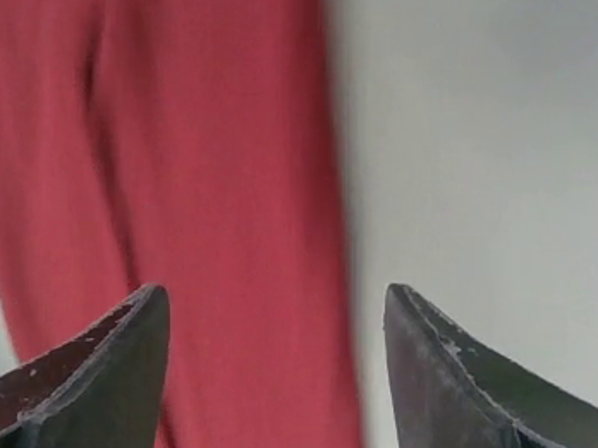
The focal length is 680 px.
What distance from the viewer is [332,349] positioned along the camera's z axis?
0.27 m

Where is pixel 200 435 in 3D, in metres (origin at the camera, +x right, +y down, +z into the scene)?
(-0.050, 0.107, 0.345)

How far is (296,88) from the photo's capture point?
23.3cm

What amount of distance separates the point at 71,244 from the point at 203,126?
12.0cm

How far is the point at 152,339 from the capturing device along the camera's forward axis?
12.5cm

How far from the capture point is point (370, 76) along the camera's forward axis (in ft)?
0.73

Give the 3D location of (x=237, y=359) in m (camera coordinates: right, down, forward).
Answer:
(-0.027, 0.060, 0.301)

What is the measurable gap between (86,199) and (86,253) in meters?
0.03

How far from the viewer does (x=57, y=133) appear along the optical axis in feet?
1.02

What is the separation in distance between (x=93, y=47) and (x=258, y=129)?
86 millimetres

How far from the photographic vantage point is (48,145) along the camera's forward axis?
31.9 centimetres

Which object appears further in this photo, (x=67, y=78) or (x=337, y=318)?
(x=67, y=78)

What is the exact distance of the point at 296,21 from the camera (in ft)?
0.73

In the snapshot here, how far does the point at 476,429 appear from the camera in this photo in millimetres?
80

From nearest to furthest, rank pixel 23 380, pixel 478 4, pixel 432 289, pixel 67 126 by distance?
pixel 23 380 → pixel 478 4 → pixel 432 289 → pixel 67 126

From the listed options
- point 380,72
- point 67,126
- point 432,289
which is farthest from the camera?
point 67,126

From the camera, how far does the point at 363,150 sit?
23.5 cm

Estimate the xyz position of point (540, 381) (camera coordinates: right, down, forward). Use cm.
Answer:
(3.3, 2.2, 9.3)

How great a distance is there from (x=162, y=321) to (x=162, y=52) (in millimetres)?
151

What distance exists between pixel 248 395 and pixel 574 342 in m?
0.15

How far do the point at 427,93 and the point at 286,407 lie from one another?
0.15 metres

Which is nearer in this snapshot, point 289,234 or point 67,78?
point 289,234

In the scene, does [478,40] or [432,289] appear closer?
[478,40]
